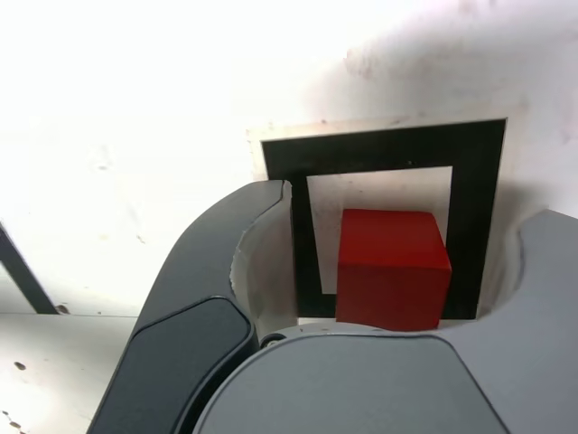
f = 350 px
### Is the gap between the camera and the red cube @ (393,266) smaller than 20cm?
Yes

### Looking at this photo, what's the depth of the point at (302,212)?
16.9cm.

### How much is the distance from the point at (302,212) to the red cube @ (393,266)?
It's about 5.5cm.

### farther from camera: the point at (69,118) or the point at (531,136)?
The point at (69,118), by depth.

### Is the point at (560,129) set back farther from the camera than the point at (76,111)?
No

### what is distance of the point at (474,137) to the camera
13.8cm from the camera.

